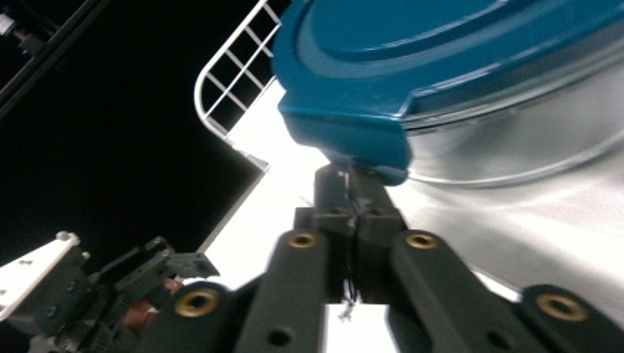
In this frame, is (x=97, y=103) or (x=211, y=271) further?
(x=97, y=103)

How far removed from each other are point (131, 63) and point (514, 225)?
976 mm

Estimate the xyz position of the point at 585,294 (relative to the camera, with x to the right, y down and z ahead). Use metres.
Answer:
(0.197, 0.086, 0.229)

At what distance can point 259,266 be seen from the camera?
0.455 meters

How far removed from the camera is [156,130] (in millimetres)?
928

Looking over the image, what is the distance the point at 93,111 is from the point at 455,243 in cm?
93.6

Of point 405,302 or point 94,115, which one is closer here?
point 405,302

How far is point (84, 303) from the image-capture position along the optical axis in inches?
9.45

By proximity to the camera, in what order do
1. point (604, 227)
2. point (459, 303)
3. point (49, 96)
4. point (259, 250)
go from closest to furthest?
point (459, 303)
point (604, 227)
point (259, 250)
point (49, 96)

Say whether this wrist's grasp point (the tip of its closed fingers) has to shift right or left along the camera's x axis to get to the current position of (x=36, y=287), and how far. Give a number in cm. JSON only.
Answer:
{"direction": "left", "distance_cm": 18.9}

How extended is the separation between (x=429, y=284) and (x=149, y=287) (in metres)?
0.261

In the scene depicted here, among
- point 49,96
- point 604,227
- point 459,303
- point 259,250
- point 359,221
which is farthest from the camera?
point 49,96

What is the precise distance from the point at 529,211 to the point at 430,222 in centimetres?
8.6

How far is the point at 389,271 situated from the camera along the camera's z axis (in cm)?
7.3

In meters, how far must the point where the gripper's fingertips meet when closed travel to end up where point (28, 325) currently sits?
0.233

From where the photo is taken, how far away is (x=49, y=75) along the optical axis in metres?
0.800

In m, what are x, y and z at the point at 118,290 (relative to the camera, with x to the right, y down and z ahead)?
(-0.152, 0.090, 0.249)

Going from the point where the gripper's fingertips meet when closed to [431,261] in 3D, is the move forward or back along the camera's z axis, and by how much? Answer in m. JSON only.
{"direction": "back", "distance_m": 0.049}

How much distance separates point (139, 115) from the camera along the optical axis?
90.2 cm

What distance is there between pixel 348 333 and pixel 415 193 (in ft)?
0.540

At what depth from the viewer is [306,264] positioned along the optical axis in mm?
64

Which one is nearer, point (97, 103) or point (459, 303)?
point (459, 303)

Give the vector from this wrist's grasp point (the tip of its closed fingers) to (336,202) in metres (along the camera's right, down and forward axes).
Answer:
(-0.002, 0.000, -0.027)

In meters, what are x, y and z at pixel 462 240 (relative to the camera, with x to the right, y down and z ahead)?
(0.142, 0.060, 0.298)

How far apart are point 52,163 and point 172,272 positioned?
2.610 feet

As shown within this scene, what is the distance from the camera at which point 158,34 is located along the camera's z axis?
912 mm

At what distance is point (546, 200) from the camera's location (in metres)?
0.273
